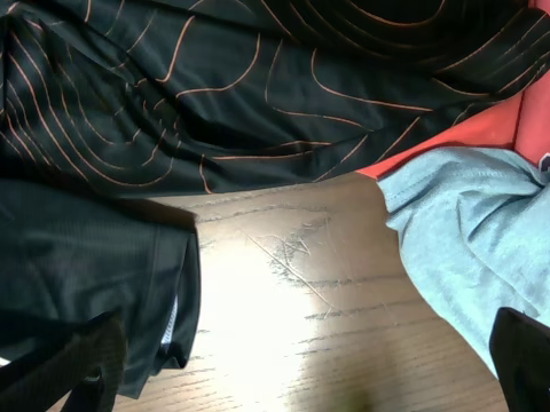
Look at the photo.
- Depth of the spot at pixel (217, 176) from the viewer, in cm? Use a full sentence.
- From the viewpoint of this photo, the spot at pixel (217, 176) is 23 centimetres away.
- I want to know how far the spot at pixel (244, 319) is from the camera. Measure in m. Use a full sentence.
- The distance from the camera to the spot at pixel (244, 319) is 0.26 metres.
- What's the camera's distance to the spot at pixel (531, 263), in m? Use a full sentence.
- Looking through the camera, the spot at pixel (531, 263) is about 0.22 metres away.
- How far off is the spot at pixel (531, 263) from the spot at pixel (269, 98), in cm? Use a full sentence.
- The actual distance between the spot at pixel (269, 98) and the spot at pixel (531, 263) is close to 19 centimetres.
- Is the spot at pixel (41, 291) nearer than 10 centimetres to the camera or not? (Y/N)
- N
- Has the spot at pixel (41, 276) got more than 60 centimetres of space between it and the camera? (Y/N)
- N
